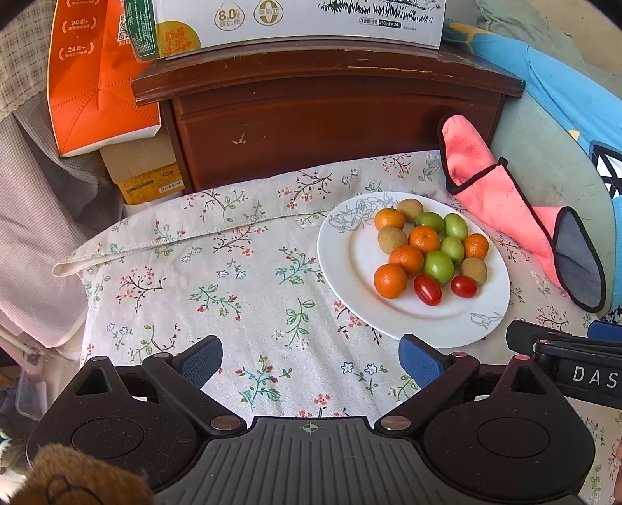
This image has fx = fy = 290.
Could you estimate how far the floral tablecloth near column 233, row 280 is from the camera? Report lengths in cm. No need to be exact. 26
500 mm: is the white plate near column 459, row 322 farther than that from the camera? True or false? False.
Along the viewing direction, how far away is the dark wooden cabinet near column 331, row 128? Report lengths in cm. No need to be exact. 30
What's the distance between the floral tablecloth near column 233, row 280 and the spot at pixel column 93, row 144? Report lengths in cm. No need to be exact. 29
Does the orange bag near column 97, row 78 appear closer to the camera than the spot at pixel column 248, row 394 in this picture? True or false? False.
